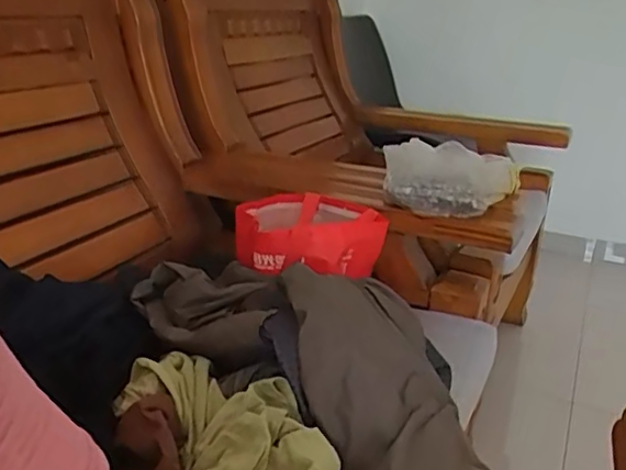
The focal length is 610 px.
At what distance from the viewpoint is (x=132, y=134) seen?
1.091m

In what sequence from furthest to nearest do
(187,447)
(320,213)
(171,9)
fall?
(171,9) → (320,213) → (187,447)

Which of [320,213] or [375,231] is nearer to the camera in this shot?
[375,231]

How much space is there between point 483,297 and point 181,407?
1.786 feet

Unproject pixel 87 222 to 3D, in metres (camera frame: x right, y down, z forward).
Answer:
(-0.363, -0.020, 0.989)

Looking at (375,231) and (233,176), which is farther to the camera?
(233,176)

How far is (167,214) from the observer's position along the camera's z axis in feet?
3.598

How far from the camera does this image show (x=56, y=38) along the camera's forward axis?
98.0 centimetres

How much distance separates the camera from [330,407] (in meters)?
0.582

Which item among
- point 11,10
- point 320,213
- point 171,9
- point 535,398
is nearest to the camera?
point 11,10

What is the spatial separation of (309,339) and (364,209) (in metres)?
0.402

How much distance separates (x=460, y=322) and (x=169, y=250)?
1.651 feet

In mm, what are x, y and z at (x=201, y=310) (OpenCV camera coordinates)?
(-142, 96, 785)

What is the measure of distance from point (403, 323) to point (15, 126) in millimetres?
630

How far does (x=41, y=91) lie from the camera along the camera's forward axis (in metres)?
0.921

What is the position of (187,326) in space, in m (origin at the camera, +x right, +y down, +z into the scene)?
(-0.160, 0.117, 0.781)

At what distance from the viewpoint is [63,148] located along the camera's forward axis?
37.81 inches

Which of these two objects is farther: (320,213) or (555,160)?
(555,160)

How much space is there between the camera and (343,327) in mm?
618

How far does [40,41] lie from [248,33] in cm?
64.3

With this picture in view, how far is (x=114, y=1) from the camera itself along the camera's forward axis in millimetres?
1082

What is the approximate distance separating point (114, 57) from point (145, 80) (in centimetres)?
6.9

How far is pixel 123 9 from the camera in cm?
108.9
